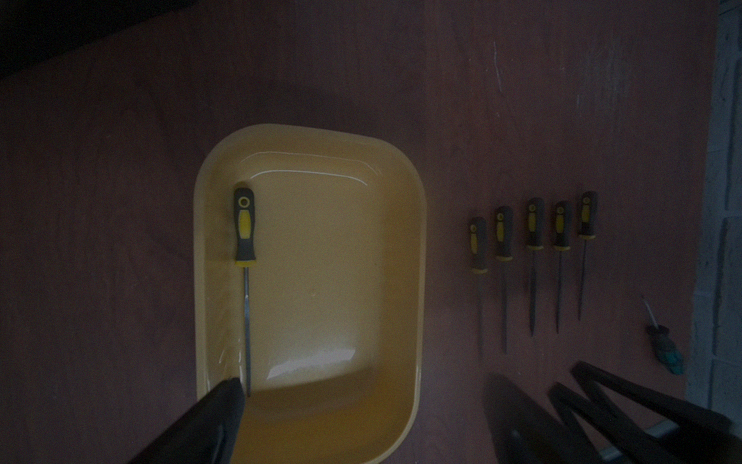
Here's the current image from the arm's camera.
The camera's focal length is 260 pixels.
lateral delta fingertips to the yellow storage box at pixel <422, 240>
right: 4.7 cm
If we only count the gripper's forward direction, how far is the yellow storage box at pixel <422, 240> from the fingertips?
about 12.8 cm
